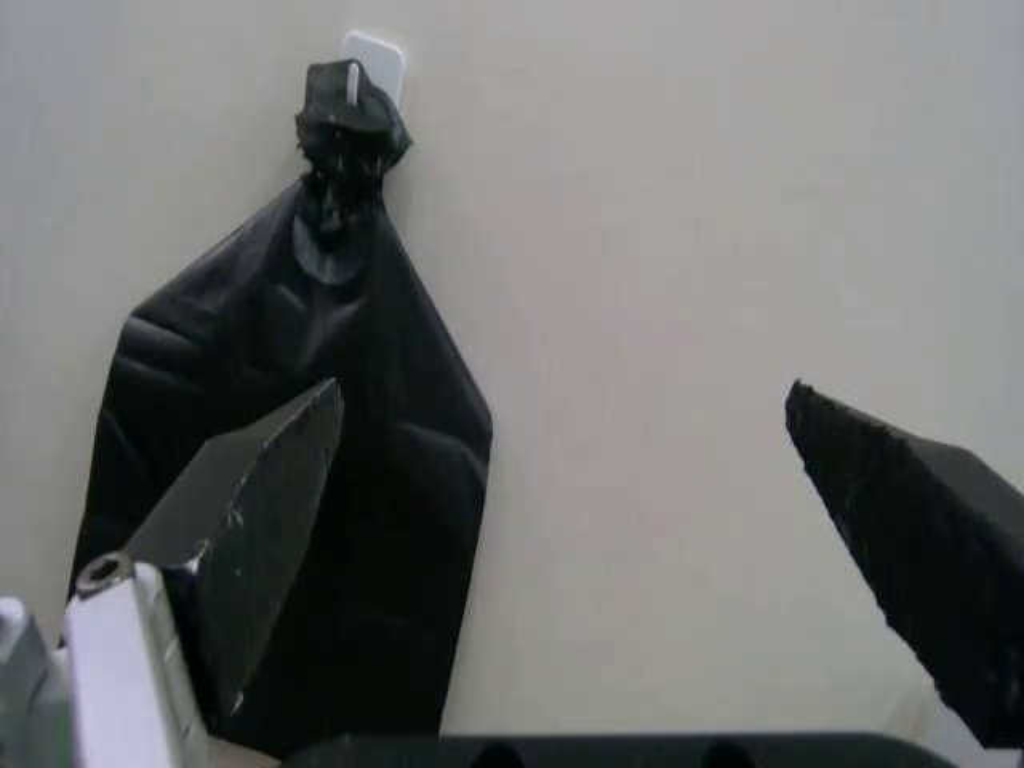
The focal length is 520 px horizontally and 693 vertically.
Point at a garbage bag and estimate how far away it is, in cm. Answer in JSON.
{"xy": [311, 295], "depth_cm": 39.9}
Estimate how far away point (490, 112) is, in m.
0.410
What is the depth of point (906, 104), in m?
0.398
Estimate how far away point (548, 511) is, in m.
0.426
